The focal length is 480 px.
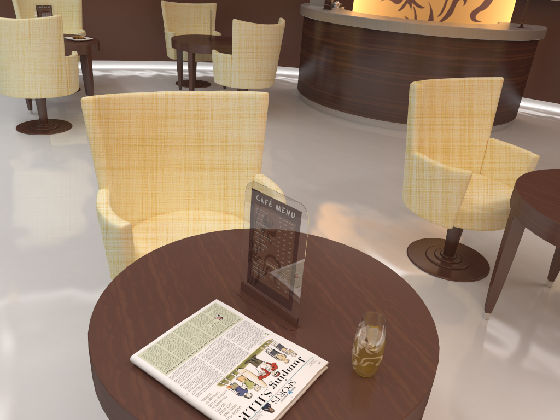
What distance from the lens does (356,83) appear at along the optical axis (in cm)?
524

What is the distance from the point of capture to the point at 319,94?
5678 mm

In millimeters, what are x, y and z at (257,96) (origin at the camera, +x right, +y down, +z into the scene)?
(-93, -467, 1995)

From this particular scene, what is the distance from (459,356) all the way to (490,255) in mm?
1036

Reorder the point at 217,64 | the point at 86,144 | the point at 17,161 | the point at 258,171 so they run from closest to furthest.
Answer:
1. the point at 258,171
2. the point at 17,161
3. the point at 86,144
4. the point at 217,64

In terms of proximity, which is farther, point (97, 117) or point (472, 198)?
point (472, 198)

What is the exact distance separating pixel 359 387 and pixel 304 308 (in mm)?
284

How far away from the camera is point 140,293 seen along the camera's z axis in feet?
4.21

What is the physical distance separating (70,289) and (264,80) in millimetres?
3281

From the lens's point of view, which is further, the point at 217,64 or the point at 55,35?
the point at 217,64

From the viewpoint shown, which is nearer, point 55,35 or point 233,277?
point 233,277

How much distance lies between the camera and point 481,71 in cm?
498

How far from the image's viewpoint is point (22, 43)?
385 centimetres

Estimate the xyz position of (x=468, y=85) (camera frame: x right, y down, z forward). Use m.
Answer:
(1.08, -0.71, 2.78)

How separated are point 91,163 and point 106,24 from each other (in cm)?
393

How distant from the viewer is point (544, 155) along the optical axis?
4854 millimetres

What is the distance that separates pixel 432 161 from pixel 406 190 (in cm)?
28

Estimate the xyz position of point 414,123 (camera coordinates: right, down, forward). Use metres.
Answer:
(0.69, -0.44, 2.46)

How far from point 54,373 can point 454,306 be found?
73.7 inches

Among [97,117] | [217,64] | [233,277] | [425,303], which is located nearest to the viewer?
[233,277]

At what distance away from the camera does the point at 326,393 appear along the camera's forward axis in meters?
1.03

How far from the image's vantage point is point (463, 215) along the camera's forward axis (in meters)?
2.46

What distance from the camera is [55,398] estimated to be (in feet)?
5.86
